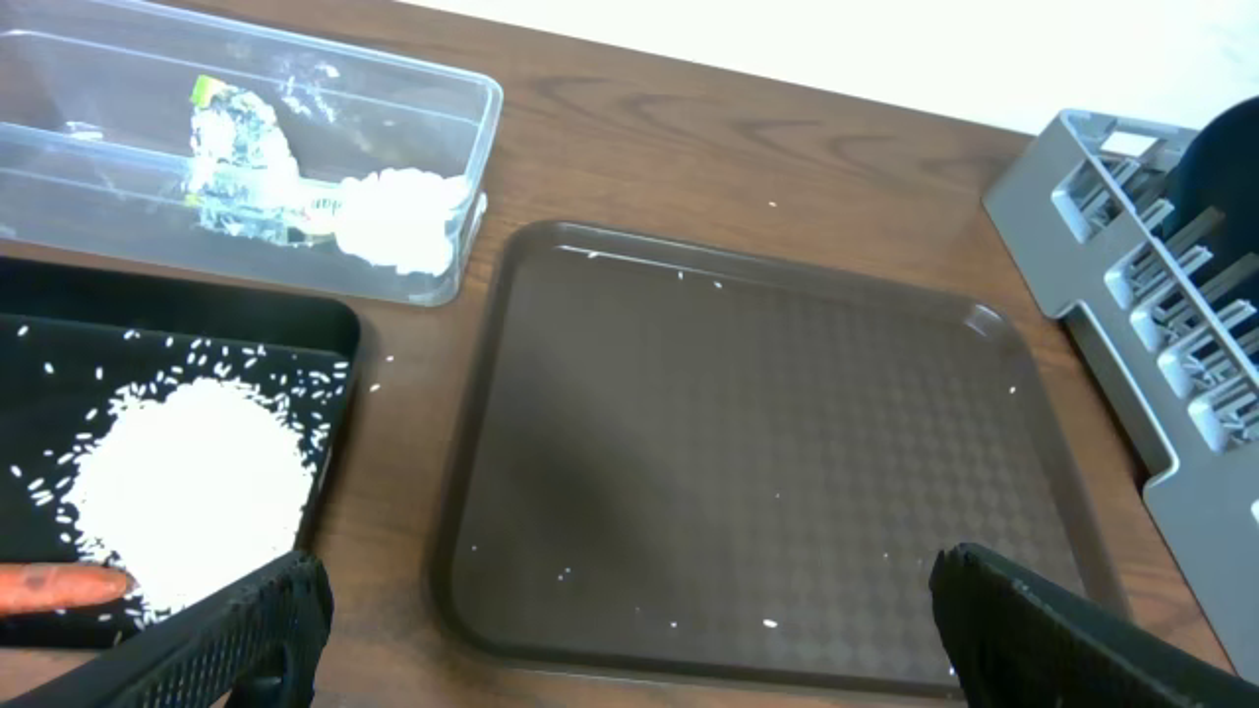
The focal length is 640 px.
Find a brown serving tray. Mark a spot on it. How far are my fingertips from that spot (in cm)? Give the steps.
Where the fingertips would meet: at (628, 581), depth ≈ 9.5 cm
Brown serving tray: at (758, 423), depth ≈ 41.7 cm
Forward = object depth - fingertip depth = 41.7 - 9.5 = 32.2 cm
Right of the fingertips ≈ 8.1 cm
Down from the fingertips ≈ 1.1 cm
Straight-line distance = √(forward² + right² + down²) = √(32.2² + 8.1² + 1.1²) = 33.2 cm
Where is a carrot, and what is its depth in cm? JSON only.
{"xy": [42, 587], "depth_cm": 27.3}
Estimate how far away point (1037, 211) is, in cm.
56.1
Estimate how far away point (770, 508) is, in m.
0.383
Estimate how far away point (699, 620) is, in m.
0.337
